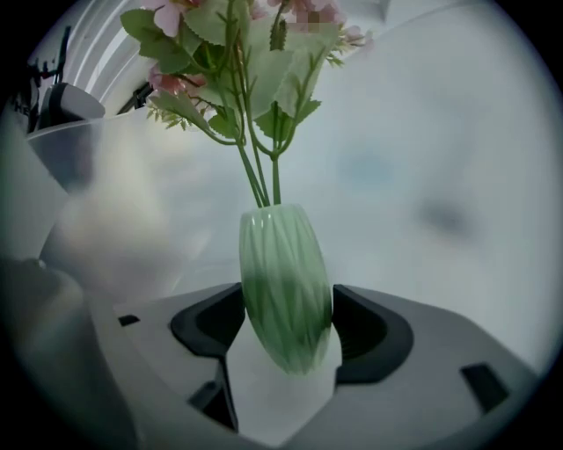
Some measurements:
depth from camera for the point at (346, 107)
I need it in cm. ~40.7 centimetres.
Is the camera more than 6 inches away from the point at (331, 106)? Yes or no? Yes.
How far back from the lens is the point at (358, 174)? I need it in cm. ~36.0 centimetres.
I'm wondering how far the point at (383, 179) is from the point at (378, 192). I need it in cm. ~5.1 centimetres.
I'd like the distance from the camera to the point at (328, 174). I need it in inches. ~14.4 inches.
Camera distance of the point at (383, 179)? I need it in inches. ~14.0 inches.
